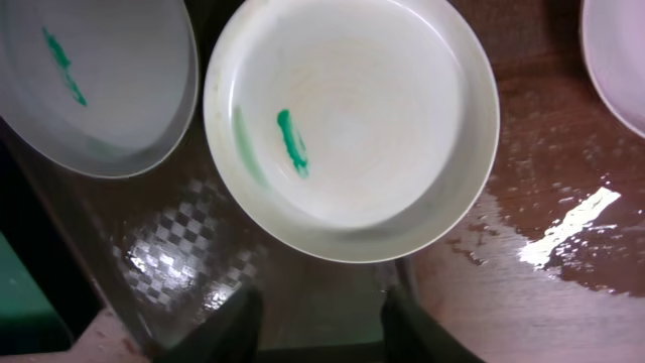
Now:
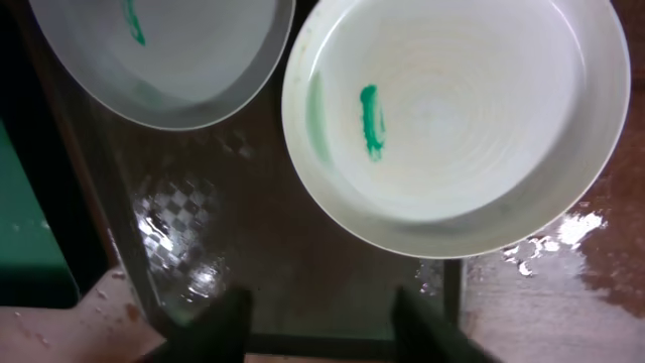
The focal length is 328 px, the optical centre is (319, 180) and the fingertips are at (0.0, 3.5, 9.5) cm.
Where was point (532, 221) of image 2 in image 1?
[452, 214]
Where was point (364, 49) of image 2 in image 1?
[270, 79]
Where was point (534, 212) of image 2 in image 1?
[453, 204]
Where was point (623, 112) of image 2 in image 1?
[496, 104]
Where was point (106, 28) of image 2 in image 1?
[52, 96]
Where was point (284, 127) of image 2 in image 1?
[215, 160]
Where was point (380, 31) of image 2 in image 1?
[279, 61]
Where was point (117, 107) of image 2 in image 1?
[75, 165]
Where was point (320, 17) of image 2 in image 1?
[223, 58]
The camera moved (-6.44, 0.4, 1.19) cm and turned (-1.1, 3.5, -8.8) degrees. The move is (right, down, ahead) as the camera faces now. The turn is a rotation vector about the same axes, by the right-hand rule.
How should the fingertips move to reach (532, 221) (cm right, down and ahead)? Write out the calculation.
In image 1: (452, 214)
Lens distortion: small
With the camera's turn undone = (452, 214) rotated by (1.1, -3.5, 8.8) degrees = (423, 225)
Shift in x = 423 − 532 = -109 px
Pixels from centre = 423 − 319 = 104 px
Depth = (focal length × move right − pixels from centre × move ahead) ÷ shift = (328 × (-6.44) − 104 × 1.19) ÷ (-109) = (-2112.32 − 123.76) ÷ (-109) = -2236.08 ÷ (-109) = 20.5 cm
Right of the camera ≈ 13.5 cm
Down from the camera ≈ 2.6 cm
Offset = (right, down, depth) − fingertips = (13.5, 2.6, 20.5) − (0.0, 3.5, 9.5) = (13.5, -0.9, 11.0) cm
If I closed now, would that point be between the fingertips? no
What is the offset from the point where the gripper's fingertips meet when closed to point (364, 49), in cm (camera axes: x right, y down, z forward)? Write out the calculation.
In image 1: (270, 79)
Lens distortion: small
With the camera's turn undone = (270, 79) rotated by (1.1, -3.5, 8.8) degrees = (266, 63)
Shift in x = 266 − 364 = -98 px
Pixels from centre = 266 − 319 = -53 px
Depth = (focal length × move right − pixels from centre × move ahead) ÷ shift = (328 × (-6.44) − (-53) × 1.19) ÷ (-98) = (-2112.32 − (-63.07)) ÷ (-98) = -2049.25 ÷ (-98) = 20.9 cm
Right of the camera = (x − centre x) × depth ÷ focal length = (364 − 319) × 20.9 ÷ 328 = 2.9 cm
Down from the camera = (y − centre y) × depth ÷ focal length = (49 − 180) × 20.9 ÷ 328 = -8.3 cm
Offset = (right, down, depth) − fingertips = (2.9, -8.3, 20.9) − (0.0, 3.5, 9.5) = (2.9, -11.8, 11.4) cm
If I closed now, would that point be between the fingertips? no
